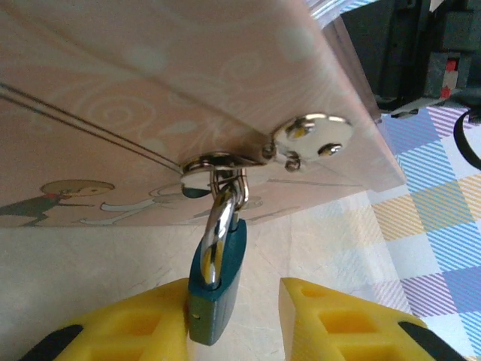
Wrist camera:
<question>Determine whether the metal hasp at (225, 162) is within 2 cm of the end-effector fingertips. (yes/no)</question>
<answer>no</answer>
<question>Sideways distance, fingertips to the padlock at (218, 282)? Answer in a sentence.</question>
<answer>Measured sideways from the fingers, the position of the padlock at (218, 282) is 0.5 cm to the left.</answer>
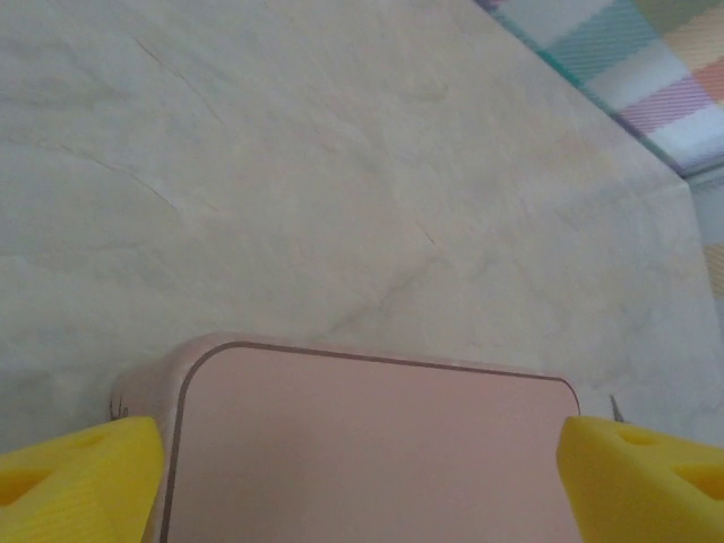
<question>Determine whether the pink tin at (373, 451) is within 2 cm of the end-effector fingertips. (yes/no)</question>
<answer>no</answer>
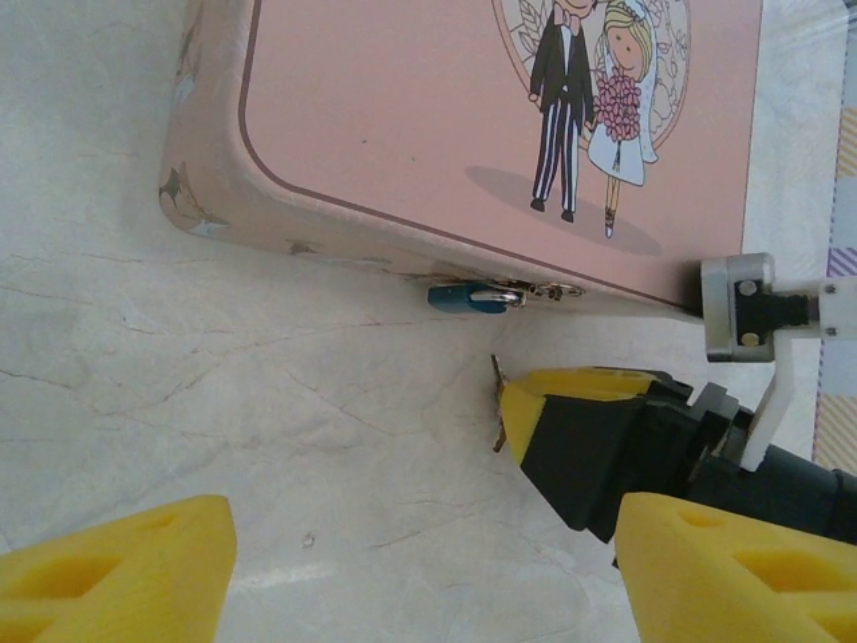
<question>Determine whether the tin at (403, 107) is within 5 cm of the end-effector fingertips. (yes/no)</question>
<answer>no</answer>
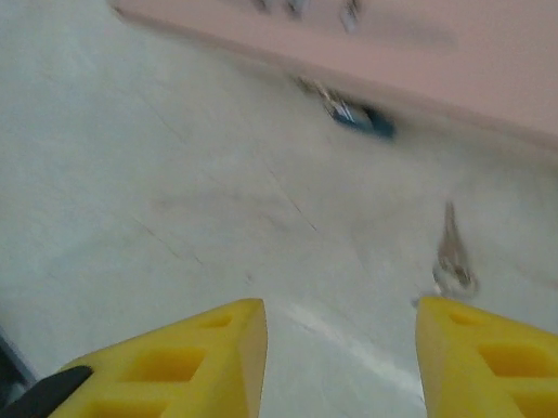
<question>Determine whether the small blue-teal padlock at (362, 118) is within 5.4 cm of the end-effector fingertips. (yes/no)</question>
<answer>no</answer>
